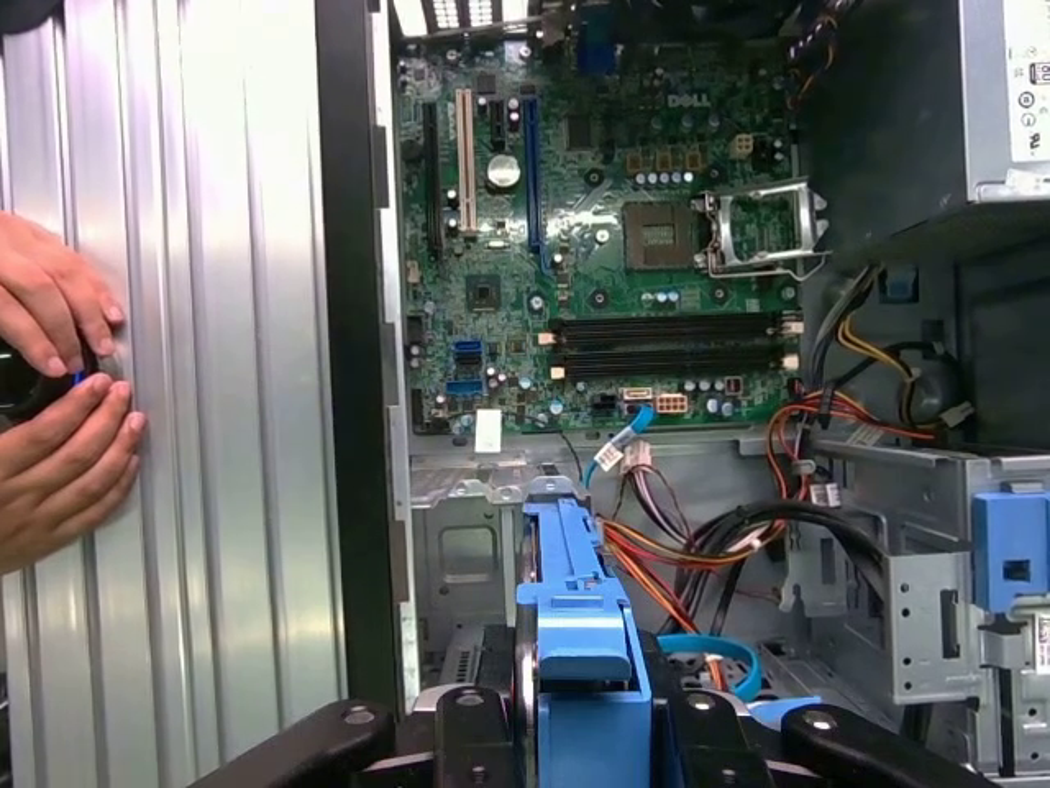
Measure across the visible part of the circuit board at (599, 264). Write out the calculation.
Real span ≈ 21.9 cm
Endpoints: (594, 75), (604, 426)
Span in the image = √((604 - 594)² + (426 - 75)²) = 351 px
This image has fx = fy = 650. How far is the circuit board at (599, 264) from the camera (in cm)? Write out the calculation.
Distance from the camera = focal length · real span / span in the image = 650 · 21.9 / 351 = 40.6 cm
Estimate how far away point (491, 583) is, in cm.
41.8
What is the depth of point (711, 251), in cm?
40.0
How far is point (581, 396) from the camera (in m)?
0.401
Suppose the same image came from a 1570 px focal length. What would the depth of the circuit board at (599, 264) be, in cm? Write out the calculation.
Distance from the camera = focal length · real span / span in the image = 1570 · 21.9 / 351 = 98.0 cm
